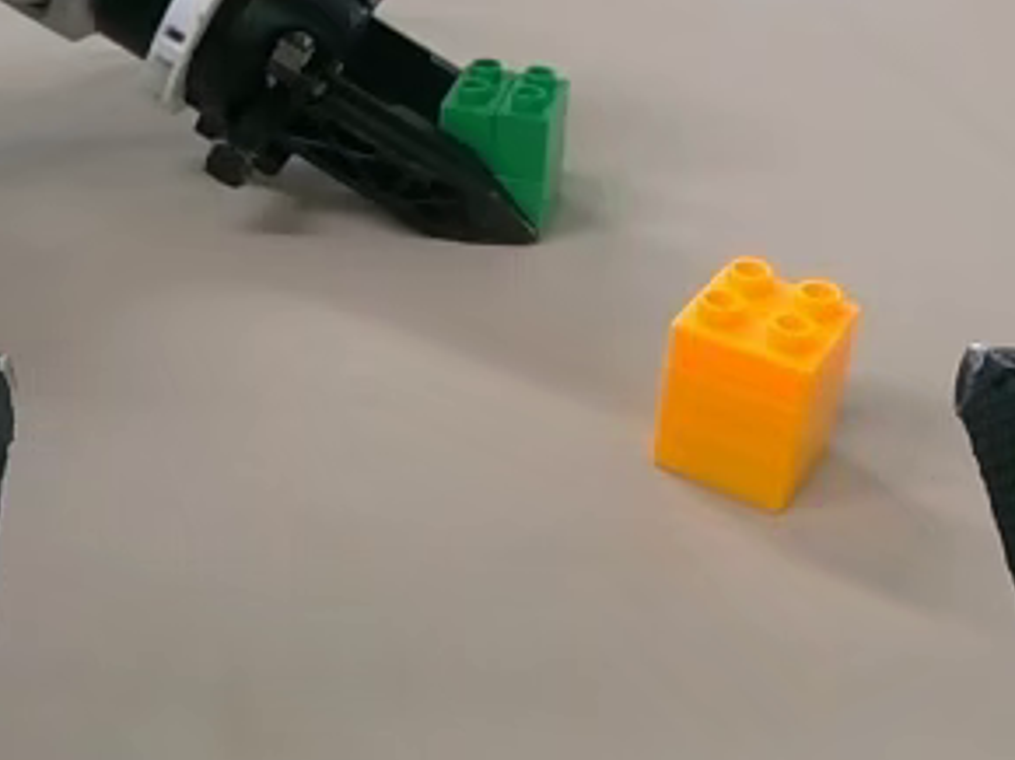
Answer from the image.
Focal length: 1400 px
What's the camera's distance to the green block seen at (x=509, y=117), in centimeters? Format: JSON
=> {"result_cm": 37.6}
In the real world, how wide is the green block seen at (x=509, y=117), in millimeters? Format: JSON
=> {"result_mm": 37}
